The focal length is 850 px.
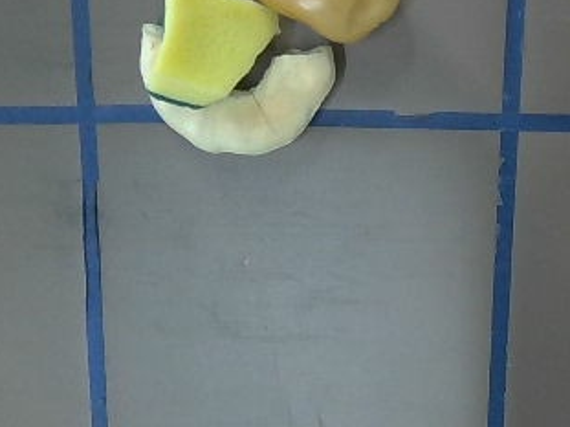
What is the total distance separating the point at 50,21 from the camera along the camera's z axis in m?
0.500

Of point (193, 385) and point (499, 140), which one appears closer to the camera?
point (499, 140)

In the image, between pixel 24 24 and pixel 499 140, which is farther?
pixel 24 24

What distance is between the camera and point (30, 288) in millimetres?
518

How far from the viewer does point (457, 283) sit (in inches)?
18.50

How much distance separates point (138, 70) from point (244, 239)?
0.358 feet

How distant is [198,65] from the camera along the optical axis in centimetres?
43.0

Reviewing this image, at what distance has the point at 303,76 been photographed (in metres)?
0.449

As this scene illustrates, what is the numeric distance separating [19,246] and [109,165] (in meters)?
0.072

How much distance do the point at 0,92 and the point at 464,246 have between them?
0.274 meters

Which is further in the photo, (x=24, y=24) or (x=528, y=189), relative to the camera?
(x=24, y=24)

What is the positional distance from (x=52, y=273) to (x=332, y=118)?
187 millimetres

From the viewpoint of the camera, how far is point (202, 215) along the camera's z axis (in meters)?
0.495

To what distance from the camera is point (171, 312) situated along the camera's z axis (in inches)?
19.80

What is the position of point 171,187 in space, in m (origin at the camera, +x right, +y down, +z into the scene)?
(-0.063, -0.014, 0.497)

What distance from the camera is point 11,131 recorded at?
51.1cm

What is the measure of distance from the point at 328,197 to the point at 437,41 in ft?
0.340

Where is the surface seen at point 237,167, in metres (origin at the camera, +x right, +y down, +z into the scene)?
(-0.026, -0.025, 0.489)

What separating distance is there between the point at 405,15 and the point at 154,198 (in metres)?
0.174

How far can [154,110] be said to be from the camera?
1.621ft

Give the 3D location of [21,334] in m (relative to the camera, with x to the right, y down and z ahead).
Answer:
(-0.153, 0.072, 0.521)
